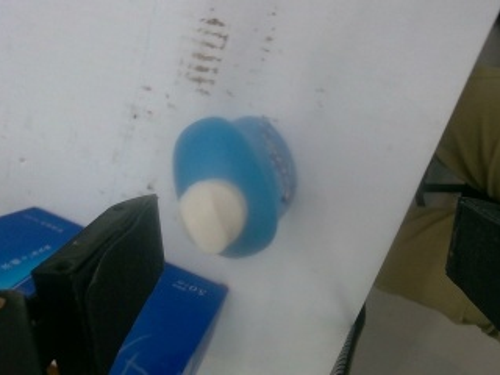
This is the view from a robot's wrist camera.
Prompt: What's the depth to the bottle in m? Number only.
Response: 0.177

Prompt: How wide should I open the fingers to get around the white cap in m? Number only.
Response: 0.031

